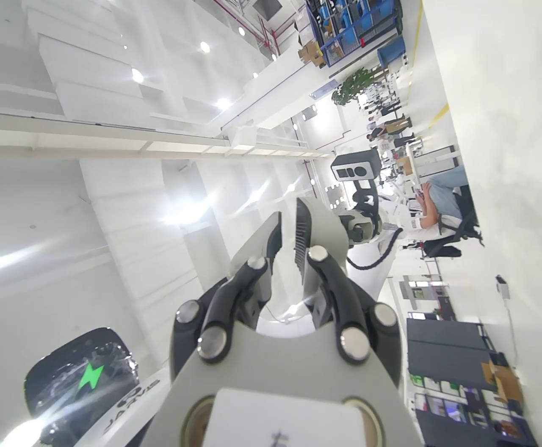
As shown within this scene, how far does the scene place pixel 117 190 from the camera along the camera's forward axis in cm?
381.4

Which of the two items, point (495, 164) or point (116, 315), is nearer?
point (495, 164)

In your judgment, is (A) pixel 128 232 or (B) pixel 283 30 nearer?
(A) pixel 128 232

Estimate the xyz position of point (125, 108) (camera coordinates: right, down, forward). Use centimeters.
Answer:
(-288.3, -179.2, 336.9)

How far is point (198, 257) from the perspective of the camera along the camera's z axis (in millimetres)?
4977

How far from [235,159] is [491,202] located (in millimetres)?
6142

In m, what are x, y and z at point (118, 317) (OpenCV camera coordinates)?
(-3.403, 2.190, 3.807)

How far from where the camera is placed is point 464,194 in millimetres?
1914

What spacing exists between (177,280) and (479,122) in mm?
5483

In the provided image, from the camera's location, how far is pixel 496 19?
0.602ft

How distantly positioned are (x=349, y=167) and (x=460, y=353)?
5142 mm

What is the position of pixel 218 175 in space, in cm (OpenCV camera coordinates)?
(-199.4, -95.8, 546.8)

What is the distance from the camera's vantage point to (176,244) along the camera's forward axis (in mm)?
4556

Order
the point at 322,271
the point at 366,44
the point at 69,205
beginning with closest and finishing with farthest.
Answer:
the point at 322,271, the point at 69,205, the point at 366,44

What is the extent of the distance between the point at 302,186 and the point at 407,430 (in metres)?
7.696

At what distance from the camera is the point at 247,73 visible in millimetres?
5461

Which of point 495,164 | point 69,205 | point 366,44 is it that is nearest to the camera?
point 495,164

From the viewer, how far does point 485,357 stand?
3.227 meters

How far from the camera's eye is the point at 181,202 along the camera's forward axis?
15.822ft

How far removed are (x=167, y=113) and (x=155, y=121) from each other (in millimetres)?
342

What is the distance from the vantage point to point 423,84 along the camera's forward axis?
3.520m

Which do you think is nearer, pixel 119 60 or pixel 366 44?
pixel 119 60

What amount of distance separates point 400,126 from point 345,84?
2.046 m
